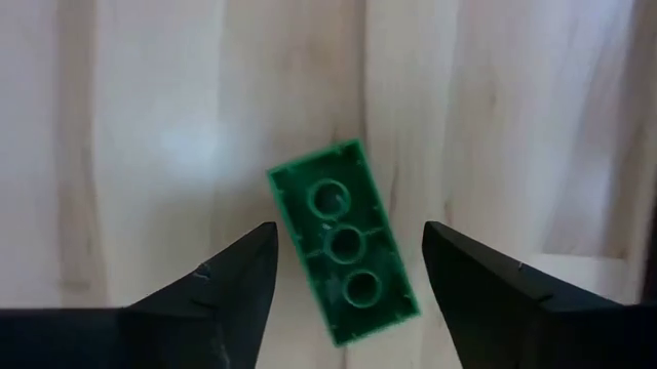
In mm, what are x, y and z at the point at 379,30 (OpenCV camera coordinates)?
(20, -59, 129)

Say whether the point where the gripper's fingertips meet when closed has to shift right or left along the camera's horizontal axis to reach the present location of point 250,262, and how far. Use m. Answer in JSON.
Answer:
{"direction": "left", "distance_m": 0.028}

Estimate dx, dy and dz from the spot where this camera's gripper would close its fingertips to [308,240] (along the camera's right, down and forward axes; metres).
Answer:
(-0.017, 0.001, 0.003)

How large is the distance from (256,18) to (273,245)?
8.5 centimetres

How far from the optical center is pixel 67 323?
3.4 centimetres

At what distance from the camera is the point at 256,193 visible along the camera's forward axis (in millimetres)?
129

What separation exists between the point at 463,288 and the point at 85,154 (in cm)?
13.4

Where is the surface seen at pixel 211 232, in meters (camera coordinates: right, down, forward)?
(-0.044, 0.020, 0.129)

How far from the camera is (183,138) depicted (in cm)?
12.5

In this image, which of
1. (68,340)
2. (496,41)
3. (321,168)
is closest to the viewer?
(68,340)

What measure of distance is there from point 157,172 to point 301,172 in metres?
0.06

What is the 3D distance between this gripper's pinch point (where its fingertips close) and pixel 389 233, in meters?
0.01

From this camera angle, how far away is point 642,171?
14.5 cm

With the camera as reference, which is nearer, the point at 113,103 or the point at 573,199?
the point at 113,103

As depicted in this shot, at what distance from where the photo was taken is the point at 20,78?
0.12 metres

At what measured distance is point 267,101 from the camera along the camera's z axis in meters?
0.13

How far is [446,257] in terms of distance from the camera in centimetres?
9.0

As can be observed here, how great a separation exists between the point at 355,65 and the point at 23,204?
0.13 metres

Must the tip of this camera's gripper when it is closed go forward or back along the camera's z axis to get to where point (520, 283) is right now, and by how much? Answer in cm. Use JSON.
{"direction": "back", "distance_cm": 4.3}

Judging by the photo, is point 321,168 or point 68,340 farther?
point 321,168

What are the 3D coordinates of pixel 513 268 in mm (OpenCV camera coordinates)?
(41, 19, 74)

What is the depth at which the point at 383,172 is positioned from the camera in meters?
0.13

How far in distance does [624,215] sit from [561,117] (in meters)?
0.05

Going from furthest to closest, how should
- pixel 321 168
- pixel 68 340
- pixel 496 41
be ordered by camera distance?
pixel 496 41, pixel 321 168, pixel 68 340

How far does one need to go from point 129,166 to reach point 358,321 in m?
0.10

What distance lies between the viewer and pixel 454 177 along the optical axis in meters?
0.14
